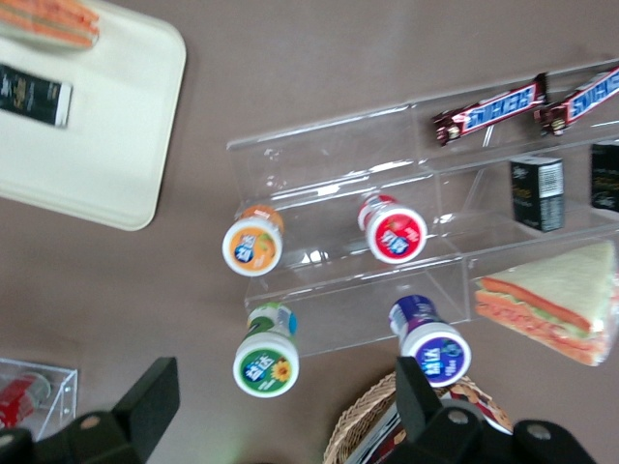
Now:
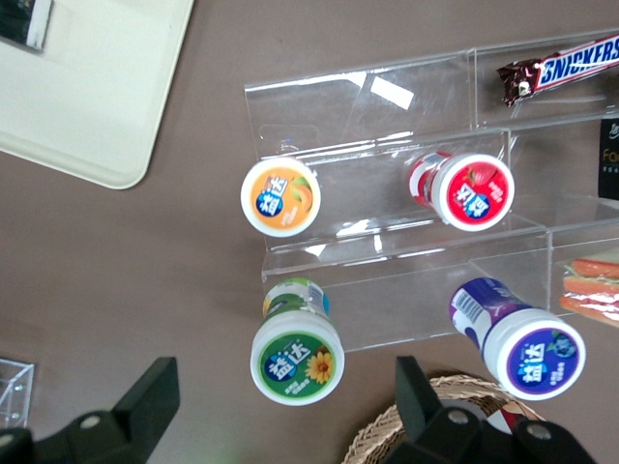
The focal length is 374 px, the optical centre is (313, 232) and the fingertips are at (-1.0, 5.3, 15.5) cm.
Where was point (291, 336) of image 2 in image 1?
[260, 351]
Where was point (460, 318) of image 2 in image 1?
[394, 326]
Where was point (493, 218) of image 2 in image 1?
[412, 253]
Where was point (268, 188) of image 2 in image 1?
[242, 242]
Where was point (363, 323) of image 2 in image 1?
[324, 332]
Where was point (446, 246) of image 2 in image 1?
[383, 272]
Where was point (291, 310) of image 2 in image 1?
[261, 332]
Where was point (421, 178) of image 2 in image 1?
[365, 217]
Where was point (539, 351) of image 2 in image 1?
[435, 353]
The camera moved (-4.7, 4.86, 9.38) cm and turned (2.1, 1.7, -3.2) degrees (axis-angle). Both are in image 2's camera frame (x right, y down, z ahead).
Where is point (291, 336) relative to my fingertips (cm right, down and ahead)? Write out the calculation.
Match in image 1: (260, 351)
Lens distortion: small
With the camera's turn undone = (260, 351) rotated by (-2.1, -1.7, 3.2) degrees = (241, 363)
Disparity in x = 241 - 291 = -50 px
Pixels from centre = 241 - 313 = -72 px
Depth = (focal length * move right - pixels from centre * move ahead) / disparity = (374 * (-4.7) - (-72) * 9.38) / (-50) = (-1757.8 - (-675.36)) / (-50) = -1082.44 / (-50) = 21.6 cm
Right of the camera = (x - centre x) * depth / focal length = (291 - 313) * 21.6 / 374 = -1.3 cm
Down from the camera = (y - centre y) * depth / focal length = (336 - 232) * 21.6 / 374 = 6.0 cm
Offset = (right, down, depth) - fingertips = (-1.3, 6.0, 21.6) - (-1.0, 5.3, 15.5) = (-0.3, 0.7, 6.1) cm
Would the fingertips close on that exact spot? no
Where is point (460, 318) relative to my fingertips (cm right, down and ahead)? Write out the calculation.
Match in image 1: (394, 326)
Lens distortion: small
With the camera's turn undone = (394, 326) rotated by (-2.1, -1.7, 3.2) degrees = (377, 344)
Disparity in x = 377 - 460 = -83 px
Pixels from centre = 377 - 313 = 64 px
Depth = (focal length * move right - pixels from centre * move ahead) / disparity = (374 * (-4.7) - 64 * 9.38) / (-83) = (-1757.8 - 600.32) / (-83) = -2358.12 / (-83) = 28.4 cm
Right of the camera = (x - centre x) * depth / focal length = (460 - 313) * 28.4 / 374 = 11.2 cm
Down from the camera = (y - centre y) * depth / focal length = (318 - 232) * 28.4 / 374 = 6.5 cm
Offset = (right, down, depth) - fingertips = (11.2, 6.5, 28.4) - (-1.0, 5.3, 15.5) = (12.2, 1.2, 12.9) cm
Would the fingertips close on that exact spot? no
